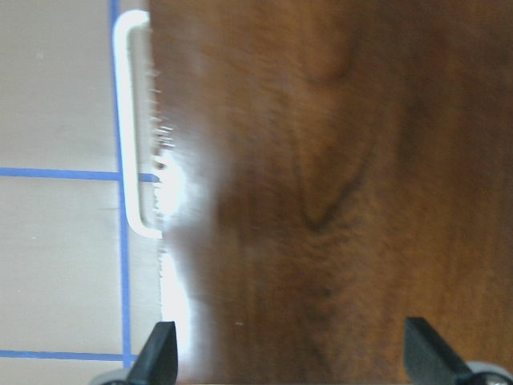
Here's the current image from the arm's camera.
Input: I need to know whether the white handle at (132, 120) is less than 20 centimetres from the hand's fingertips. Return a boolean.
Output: false
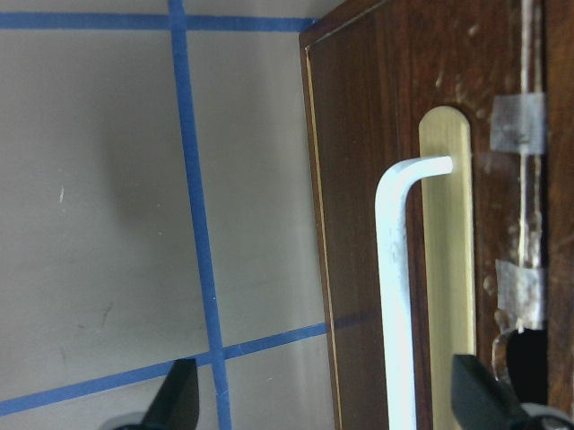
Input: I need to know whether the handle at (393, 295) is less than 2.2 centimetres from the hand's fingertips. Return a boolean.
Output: false
